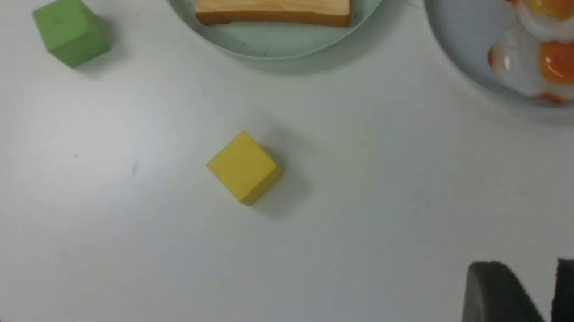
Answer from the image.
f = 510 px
**Question:** What's the camera's distance to the surface at column 360, row 158 in cm?
**Answer:** about 37.6 cm

**Question:** Estimate depth: the surface at column 524, row 94. Give it in cm.
**Answer:** about 36.7 cm

**Question:** Tell me if the surface at column 24, row 215 is nearer to the camera than 80 cm. Reply YES or NO.
**Answer:** YES

**Question:** Quick one: depth of the surface at column 1, row 282 in cm?
**Answer:** about 38.5 cm

**Question:** Can you tell how far the surface at column 12, row 305 is from the camera in cm?
**Answer:** about 38.1 cm

**Question:** in the picture how much farther away the surface at column 149, row 268 is than the surface at column 561, row 315
Give it in cm.
**Answer:** about 27.6 cm

**Question:** distance the surface at column 524, row 94 and the surface at column 12, row 305
Give it in cm.
**Answer:** about 39.8 cm

